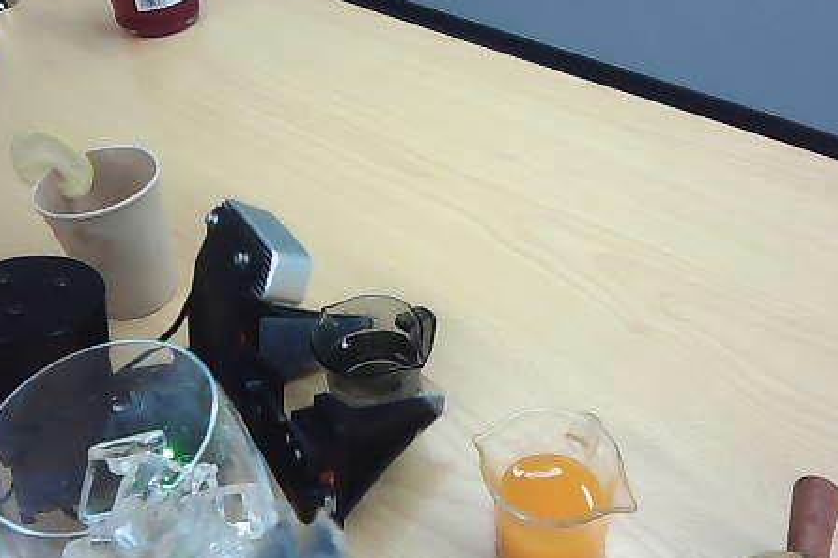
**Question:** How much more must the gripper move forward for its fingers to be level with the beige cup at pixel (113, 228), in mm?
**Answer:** 357 mm

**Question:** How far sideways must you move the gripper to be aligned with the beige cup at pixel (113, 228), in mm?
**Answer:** left by 158 mm

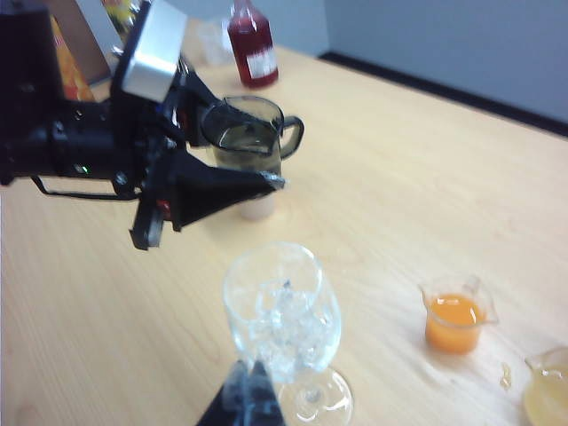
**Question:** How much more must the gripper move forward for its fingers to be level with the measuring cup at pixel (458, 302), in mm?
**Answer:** 231 mm

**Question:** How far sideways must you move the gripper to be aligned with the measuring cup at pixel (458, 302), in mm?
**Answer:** right by 169 mm

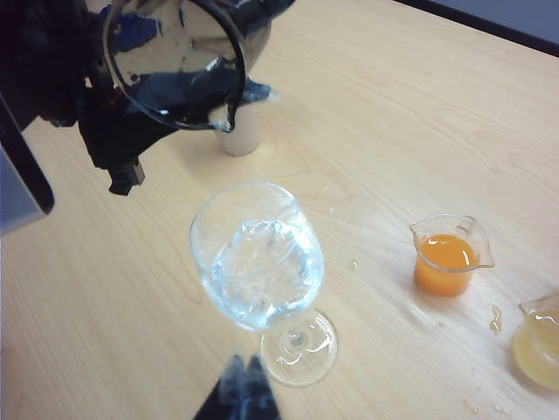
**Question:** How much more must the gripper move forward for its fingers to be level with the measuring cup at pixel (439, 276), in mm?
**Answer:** 210 mm

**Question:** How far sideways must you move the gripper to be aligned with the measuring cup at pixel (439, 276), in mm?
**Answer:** right by 142 mm

